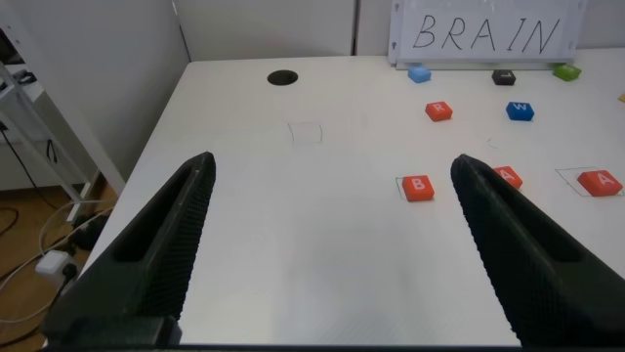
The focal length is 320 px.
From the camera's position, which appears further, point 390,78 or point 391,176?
point 390,78

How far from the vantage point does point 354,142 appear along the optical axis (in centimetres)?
46.4

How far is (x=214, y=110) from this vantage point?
1.742ft

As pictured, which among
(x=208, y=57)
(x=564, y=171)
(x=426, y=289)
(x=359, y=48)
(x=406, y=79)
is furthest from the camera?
(x=208, y=57)

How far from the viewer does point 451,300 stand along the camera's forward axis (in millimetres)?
298

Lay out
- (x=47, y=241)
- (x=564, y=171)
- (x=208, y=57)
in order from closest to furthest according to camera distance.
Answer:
(x=564, y=171)
(x=208, y=57)
(x=47, y=241)

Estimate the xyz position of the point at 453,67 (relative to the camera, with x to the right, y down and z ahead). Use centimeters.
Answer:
(28.2, -20.5, 60.2)

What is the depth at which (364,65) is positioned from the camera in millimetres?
626

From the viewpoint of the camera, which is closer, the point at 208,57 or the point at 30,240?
the point at 208,57

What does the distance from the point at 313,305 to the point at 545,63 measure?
630mm

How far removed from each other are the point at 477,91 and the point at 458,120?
0.10 m

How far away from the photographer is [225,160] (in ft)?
1.46

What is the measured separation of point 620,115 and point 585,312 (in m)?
0.63

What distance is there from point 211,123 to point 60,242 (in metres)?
1.07

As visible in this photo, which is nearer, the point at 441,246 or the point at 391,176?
the point at 441,246

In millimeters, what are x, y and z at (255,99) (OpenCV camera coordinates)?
(-89, -132, 552)

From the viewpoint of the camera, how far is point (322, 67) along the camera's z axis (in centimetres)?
62.1

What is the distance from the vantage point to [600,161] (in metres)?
0.42

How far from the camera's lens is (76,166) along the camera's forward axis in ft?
3.91

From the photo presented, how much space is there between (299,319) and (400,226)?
0.504 ft

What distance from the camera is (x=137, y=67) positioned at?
53.6 centimetres

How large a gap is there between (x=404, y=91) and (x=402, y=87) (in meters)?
0.01

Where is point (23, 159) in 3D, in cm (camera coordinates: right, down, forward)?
(-103.8, -5.6, 114.7)
